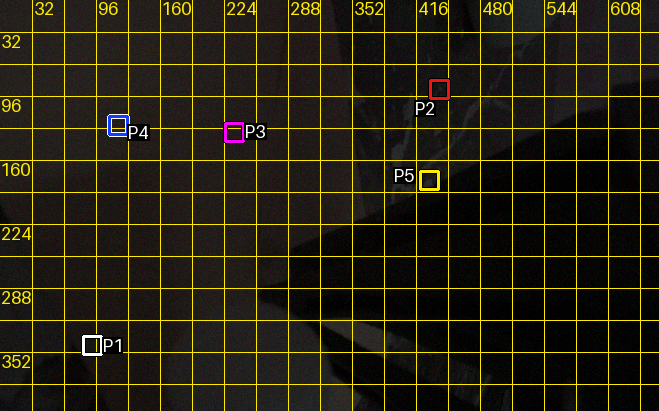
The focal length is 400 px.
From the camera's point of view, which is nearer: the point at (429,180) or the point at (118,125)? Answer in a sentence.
The nearer one is the point at (118,125).
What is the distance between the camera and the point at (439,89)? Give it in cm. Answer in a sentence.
The point at (439,89) sits about 22.5 cm away.
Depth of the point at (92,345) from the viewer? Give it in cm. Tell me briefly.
Somewhere near 7.0 cm.
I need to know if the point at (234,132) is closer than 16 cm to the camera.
yes
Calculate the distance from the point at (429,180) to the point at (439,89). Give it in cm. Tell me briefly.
roughly 4.4 cm
